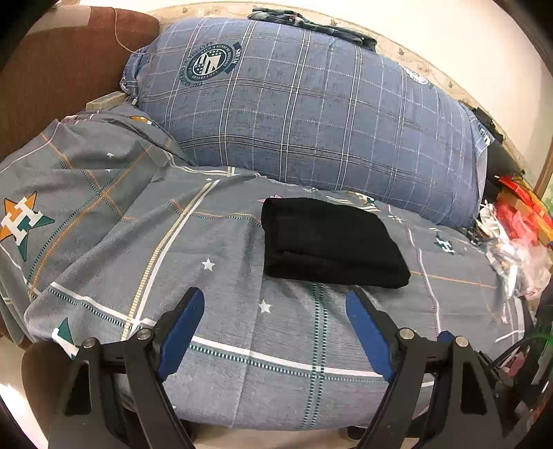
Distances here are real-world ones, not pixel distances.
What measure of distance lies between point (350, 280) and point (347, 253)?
0.121ft

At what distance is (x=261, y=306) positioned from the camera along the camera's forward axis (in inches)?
9.50

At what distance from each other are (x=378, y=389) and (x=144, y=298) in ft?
1.02

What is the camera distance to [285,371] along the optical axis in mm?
195

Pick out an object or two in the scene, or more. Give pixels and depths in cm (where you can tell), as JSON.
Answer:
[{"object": "grey star-print sheet", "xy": [221, 349], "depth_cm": 19.8}, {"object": "big blue checked pillow", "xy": [311, 114], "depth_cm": 46.4}, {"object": "pants", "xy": [328, 241], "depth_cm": 25.7}, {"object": "brown headboard", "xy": [62, 58]}]

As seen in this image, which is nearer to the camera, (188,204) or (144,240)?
(144,240)

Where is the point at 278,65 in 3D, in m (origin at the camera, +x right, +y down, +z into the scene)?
(0.006, -0.420, 0.415)

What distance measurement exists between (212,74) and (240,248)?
457 millimetres

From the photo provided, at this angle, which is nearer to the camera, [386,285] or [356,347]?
[356,347]

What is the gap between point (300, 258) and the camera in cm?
24.0

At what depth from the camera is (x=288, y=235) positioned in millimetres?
258

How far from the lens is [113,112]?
0.36 meters

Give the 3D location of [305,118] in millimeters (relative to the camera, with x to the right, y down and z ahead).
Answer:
(74, -281, 468)

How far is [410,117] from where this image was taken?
459mm

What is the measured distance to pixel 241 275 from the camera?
264 mm

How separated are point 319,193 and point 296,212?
21.8 cm

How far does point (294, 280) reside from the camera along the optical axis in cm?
27.4

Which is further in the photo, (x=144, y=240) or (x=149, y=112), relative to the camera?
(x=149, y=112)
